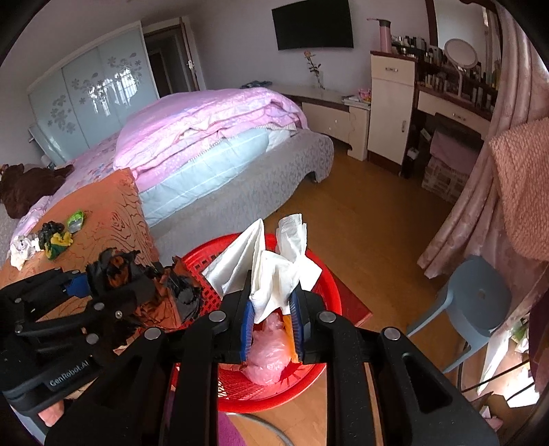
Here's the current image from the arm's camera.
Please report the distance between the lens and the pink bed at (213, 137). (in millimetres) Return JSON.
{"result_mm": 785}
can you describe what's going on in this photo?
a black gripper is holding a crumpled white piece of thin material over a round red container with a few things inside. another black robot arm on the left has a dark, crinkly wrapper at its end. they're in a bedroom with a bed, a wall-mounted tv, a dressing table and pink curtains.
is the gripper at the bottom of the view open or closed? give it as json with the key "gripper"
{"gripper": "closed"}
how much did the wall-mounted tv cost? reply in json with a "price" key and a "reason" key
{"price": null, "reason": "can't tell the price from a photo"}
